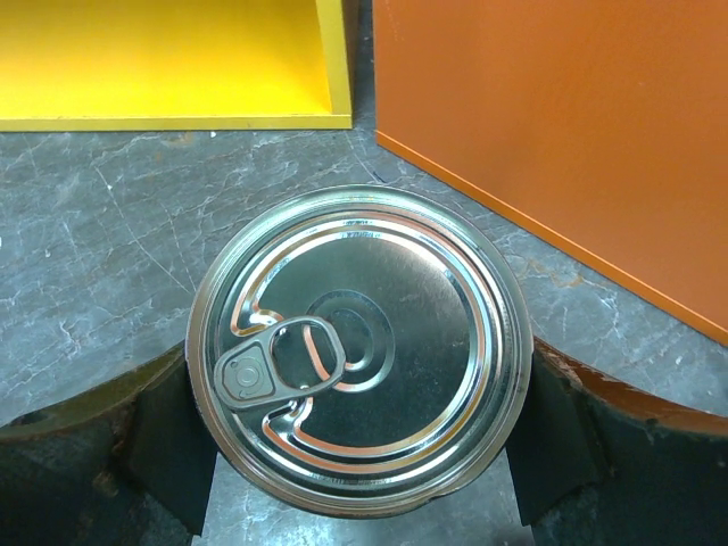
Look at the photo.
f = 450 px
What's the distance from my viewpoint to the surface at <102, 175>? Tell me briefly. 0.281 meters or so.
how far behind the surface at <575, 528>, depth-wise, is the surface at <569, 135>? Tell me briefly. I'd say 0.099 meters.
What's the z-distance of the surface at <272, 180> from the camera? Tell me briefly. 0.275 meters or so.
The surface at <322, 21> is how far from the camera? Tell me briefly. Maybe 0.220 meters.
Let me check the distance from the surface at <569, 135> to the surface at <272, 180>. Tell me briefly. 0.170 meters
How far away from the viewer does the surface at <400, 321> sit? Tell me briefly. 0.112 meters from the camera.
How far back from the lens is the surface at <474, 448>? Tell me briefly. The surface at <474, 448> sits about 0.101 meters away.
